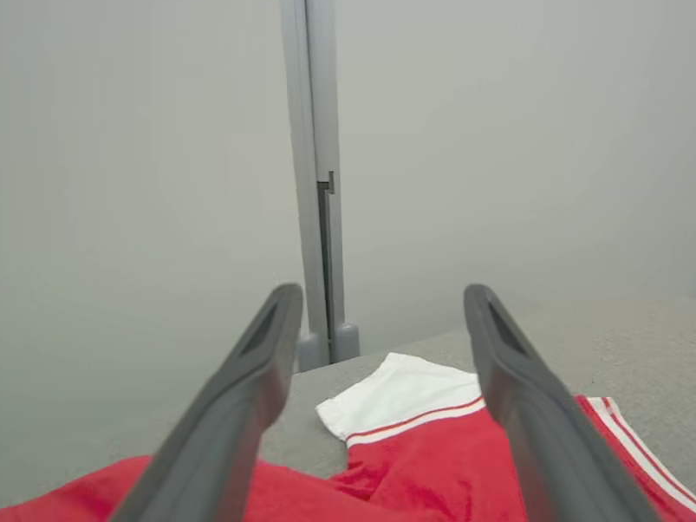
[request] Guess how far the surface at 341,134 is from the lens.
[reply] Seen from the camera, the surface at 341,134 lies at a depth of 24.0 inches.
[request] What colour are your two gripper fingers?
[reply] They are grey.
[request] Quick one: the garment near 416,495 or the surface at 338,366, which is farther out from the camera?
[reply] From the camera's viewpoint, the farther of the surface at 338,366 and the garment near 416,495 is the surface at 338,366.
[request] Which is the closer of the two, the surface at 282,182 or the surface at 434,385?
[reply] The nearer to the camera, of the surface at 282,182 and the surface at 434,385, is the surface at 434,385.
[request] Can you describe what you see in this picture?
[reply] Two gripper fingers reach towards a crumpled red and white piece of cloth with striped trim on a grey surface, with pale panels and a vertical metal frame behind it.
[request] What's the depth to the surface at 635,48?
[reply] From the viewpoint of this photo, the surface at 635,48 is 27.0 inches away.
